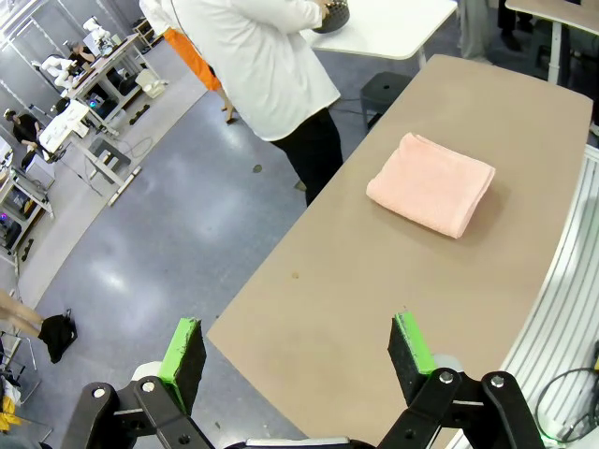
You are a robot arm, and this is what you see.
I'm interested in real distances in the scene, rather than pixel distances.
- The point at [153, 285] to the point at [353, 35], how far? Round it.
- 6 ft
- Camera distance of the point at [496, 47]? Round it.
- 6 ft
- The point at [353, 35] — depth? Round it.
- 4 ft
